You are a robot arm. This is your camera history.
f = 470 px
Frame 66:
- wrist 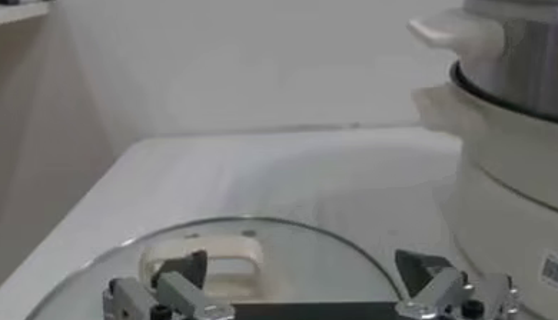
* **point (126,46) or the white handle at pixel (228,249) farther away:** Point (126,46)
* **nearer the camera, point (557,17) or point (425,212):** Point (557,17)
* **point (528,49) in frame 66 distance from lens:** 26.9 centimeters
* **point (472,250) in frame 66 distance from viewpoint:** 36.3 centimeters
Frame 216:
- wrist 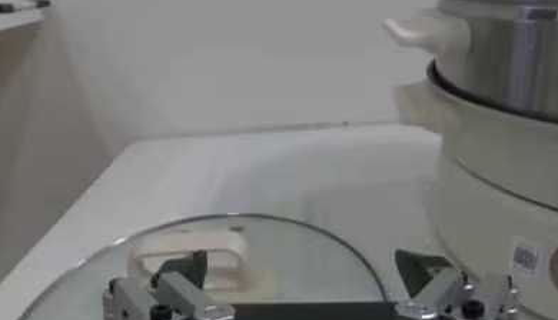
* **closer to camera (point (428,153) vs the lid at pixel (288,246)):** The lid at pixel (288,246)
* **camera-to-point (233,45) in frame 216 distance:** 66.3 centimeters
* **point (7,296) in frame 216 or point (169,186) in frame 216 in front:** Point (7,296) in frame 216
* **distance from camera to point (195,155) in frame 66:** 64.0 centimeters
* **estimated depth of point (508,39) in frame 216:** 27.0 centimeters
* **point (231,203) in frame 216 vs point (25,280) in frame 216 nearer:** Point (25,280) in frame 216
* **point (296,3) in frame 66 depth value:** 62.3 centimeters
